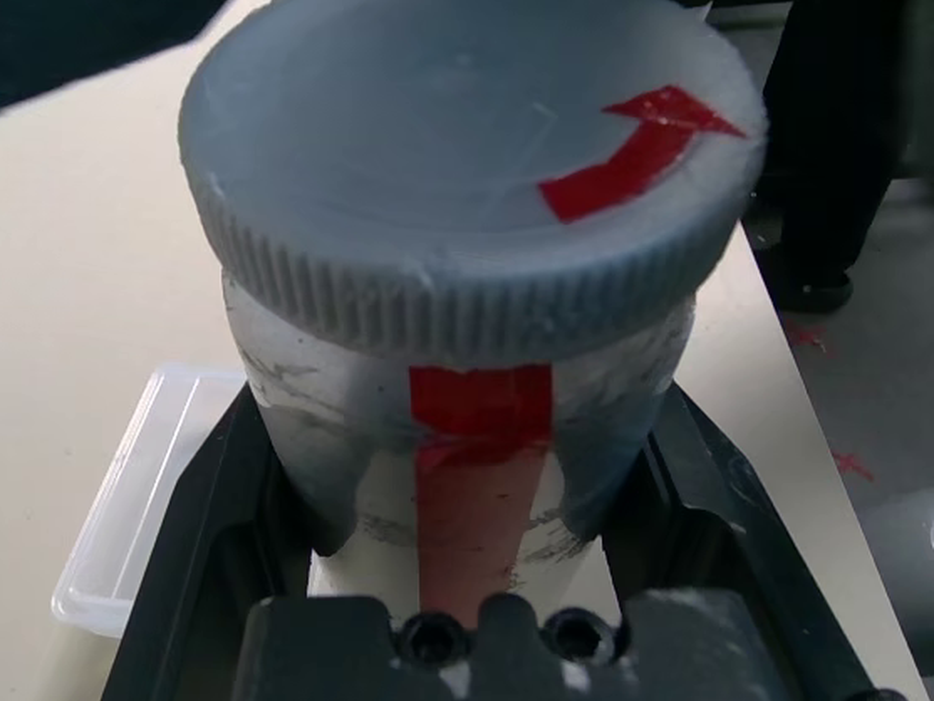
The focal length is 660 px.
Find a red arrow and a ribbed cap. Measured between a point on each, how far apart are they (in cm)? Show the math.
Red arrow: at (671, 114), depth ≈ 6.1 cm
Ribbed cap: at (482, 163), depth ≈ 5.8 cm
Gap across the image ≈ 1.9 cm
Depth gap = 6.1 - 5.8 = 0.3 cm
Distance = √(gap across the image² + depth gap²) = √(1.9² + 0.3²) = 1.9 cm
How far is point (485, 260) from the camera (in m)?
0.053
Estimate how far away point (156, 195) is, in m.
0.381
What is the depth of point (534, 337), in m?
0.056
